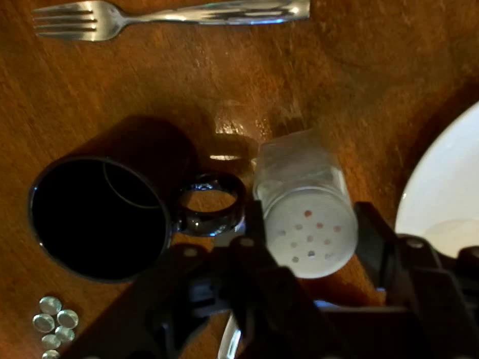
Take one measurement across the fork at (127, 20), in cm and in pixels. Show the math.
True size: about 17.0 cm
Opposite edges: (34, 20), (291, 20)
Size in pixels = 291 - 34 = 257 px
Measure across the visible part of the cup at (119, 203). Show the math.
True size: about 11.5 cm
Opposite edges: (40, 244), (197, 165)
Size in pixels = sqrt((197 - 40)^2 + (244 - 165)^2) = 176 px
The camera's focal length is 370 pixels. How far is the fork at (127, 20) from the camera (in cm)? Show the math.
Distance from the camera = focal length * true size / size in pixels = 370 * 17.0 / 257 = 24.5 cm
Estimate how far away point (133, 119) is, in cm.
27.9
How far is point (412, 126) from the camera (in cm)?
26.9
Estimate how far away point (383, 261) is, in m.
0.134
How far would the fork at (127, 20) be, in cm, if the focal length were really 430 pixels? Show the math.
Distance from the camera = focal length * true size / size in pixels = 430 * 17.0 / 257 = 28.4 cm
